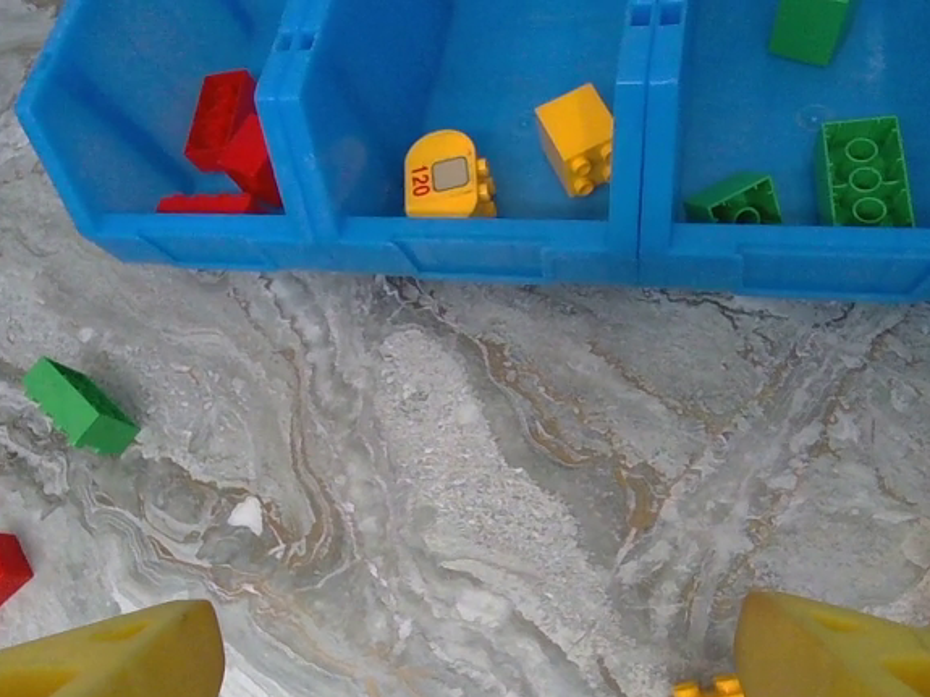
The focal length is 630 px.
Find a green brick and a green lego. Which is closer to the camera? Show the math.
Green brick: pixel (746, 198), depth ≈ 29.8 cm
Green lego: pixel (76, 405), depth ≈ 34.2 cm
Depths: 29.8 < 34.2
Closer: green brick
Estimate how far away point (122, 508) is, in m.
0.35
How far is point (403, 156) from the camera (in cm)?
35.8
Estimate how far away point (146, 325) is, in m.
0.39
